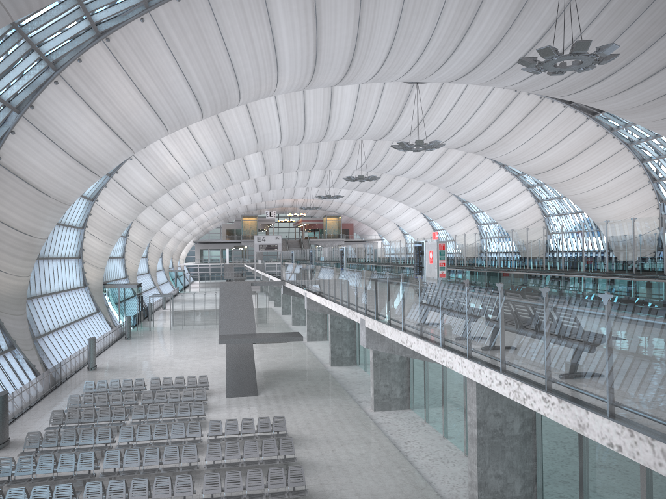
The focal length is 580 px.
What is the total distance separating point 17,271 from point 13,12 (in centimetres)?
1749

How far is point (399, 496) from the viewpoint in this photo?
15.3 metres

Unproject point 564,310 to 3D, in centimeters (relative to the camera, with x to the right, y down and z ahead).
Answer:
(221, 58, 551)

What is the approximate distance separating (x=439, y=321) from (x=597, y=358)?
12.4 ft

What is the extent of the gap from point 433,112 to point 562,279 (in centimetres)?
3522

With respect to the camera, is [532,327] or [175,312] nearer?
[532,327]

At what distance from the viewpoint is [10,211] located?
25957 millimetres

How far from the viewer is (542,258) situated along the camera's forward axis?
17.5 metres

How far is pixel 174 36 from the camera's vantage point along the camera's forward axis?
24.3 meters

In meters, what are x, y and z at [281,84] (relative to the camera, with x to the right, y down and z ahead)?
(-2.77, -8.83, 30.89)

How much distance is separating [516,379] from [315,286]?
1466 centimetres

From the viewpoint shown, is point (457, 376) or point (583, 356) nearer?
point (583, 356)

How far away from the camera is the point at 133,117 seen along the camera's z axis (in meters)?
27.0

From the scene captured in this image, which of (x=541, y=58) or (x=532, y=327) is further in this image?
(x=541, y=58)

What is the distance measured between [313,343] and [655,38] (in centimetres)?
2844

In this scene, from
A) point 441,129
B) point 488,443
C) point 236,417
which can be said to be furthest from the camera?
point 441,129

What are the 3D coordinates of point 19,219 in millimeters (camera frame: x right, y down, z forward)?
(-14426, -1393, 26570)

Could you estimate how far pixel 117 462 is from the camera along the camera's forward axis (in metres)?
17.0

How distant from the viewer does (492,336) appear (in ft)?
23.0

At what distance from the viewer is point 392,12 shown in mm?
26730

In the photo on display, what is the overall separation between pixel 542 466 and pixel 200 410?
13.1 m

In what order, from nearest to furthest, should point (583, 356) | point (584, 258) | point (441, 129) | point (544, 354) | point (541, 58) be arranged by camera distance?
point (583, 356)
point (544, 354)
point (584, 258)
point (541, 58)
point (441, 129)

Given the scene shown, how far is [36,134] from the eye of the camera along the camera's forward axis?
24566mm
